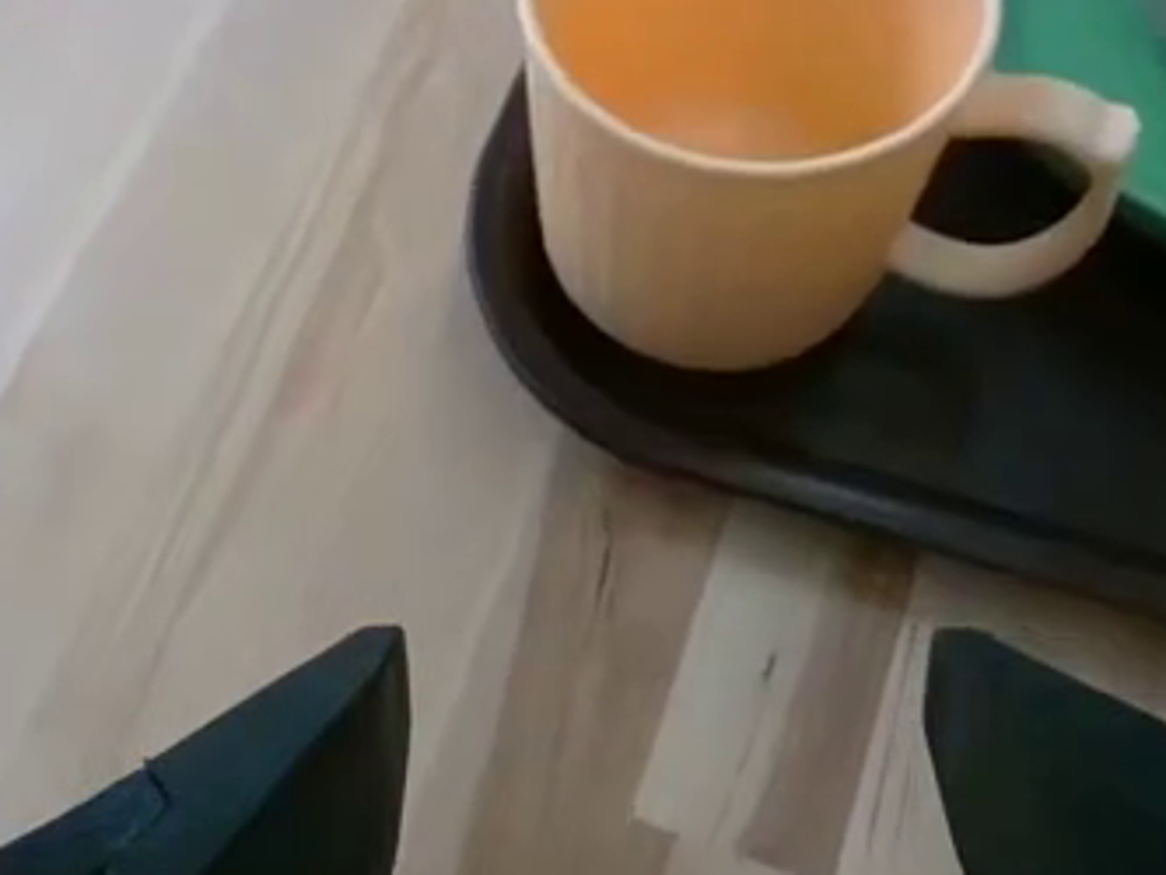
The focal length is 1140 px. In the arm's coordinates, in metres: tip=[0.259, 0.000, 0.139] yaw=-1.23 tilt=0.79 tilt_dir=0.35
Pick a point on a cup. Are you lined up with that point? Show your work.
Cup: pixel (751, 96)
Going straight down, the gripper lands at: (640, 872)
Offset right in the picture ≈ 0.029 m
Offset up in the picture ≈ 0.172 m
Picture right, in the arm's axes = (cos(yaw), sin(yaw)) = (cos(-1.23), sin(-1.23)) = (0.334, -0.942)
Picture up, in the arm's axes = (-sin(yaw), cos(yaw)) = (0.942, 0.334)
Move = offset right × picture right + offset up × picture up = 0.029 × (0.334, -0.942) + 0.172 × (0.942, 0.334) = (0.172, 0.030) m
Target = tip + move = (0.259, 0.000) + (0.172, 0.030) = (0.431, 0.030) m
Length of the move = √(0.172² + 0.030²) = 0.175 m
Lined up (within 0.02 m)? 0.175 ≥ 0.02, so no
